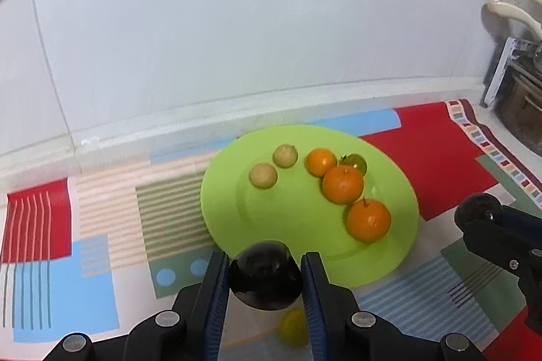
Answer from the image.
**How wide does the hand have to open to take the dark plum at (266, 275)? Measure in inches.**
1.0 in.

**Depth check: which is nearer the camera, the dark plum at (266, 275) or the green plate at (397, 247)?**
The dark plum.

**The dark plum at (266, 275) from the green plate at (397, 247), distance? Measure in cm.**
19.9 cm.

